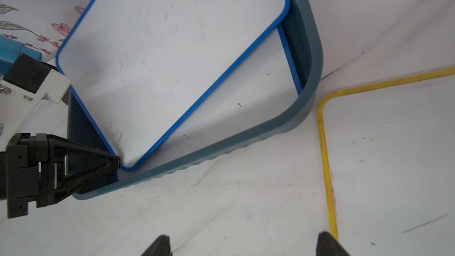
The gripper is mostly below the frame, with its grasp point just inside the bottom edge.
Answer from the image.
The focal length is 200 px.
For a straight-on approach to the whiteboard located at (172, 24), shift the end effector 84 mm to the left and 93 mm up.
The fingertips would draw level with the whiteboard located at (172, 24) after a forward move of 209 mm.
